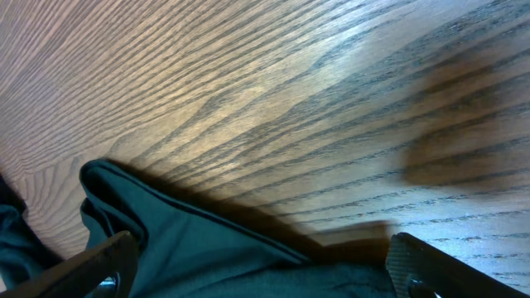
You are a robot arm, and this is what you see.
Tool tip moves 3 cm along its heading. Still short of the garment at column 207, row 259 afterwards? Reply YES or NO.
YES
How much should the claw move across and up or down to aim at the garment at column 207, row 259?
3.9 cm to the left and 7.8 cm down
